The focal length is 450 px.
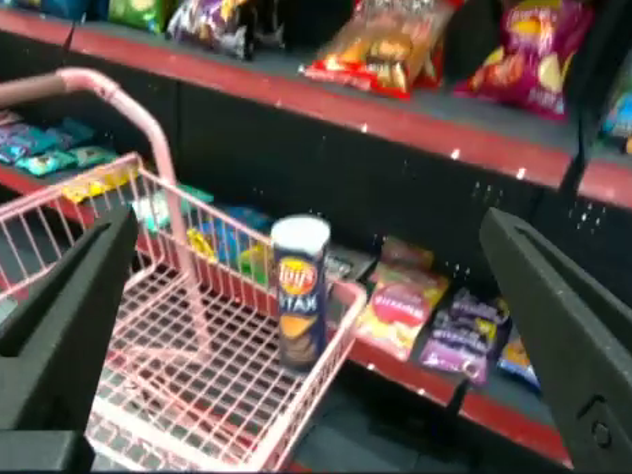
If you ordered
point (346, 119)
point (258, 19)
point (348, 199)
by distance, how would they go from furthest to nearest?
point (348, 199) > point (258, 19) > point (346, 119)

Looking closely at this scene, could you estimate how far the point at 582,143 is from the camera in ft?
2.04

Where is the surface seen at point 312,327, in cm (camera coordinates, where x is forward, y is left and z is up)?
(55.0, 0.5, -11.2)

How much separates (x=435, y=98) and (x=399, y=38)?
0.10 m

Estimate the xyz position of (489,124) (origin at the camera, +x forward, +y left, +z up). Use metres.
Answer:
(0.599, -0.223, 0.145)

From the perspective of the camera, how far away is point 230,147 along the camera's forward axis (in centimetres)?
108.9

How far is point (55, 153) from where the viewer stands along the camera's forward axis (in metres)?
1.14

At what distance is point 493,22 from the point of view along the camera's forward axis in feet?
2.55

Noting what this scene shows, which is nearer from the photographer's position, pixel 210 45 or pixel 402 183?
pixel 210 45

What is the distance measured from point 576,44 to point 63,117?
1290mm

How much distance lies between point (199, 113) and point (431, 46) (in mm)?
599

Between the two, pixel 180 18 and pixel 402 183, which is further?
pixel 402 183

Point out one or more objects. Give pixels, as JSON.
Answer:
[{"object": "pink wire cart", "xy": [116, 357]}]

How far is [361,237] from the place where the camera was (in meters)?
1.05

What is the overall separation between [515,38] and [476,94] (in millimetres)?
92

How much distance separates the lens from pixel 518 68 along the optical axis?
2.273 feet

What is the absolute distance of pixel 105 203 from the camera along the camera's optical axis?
1.00 m

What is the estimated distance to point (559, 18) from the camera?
689mm
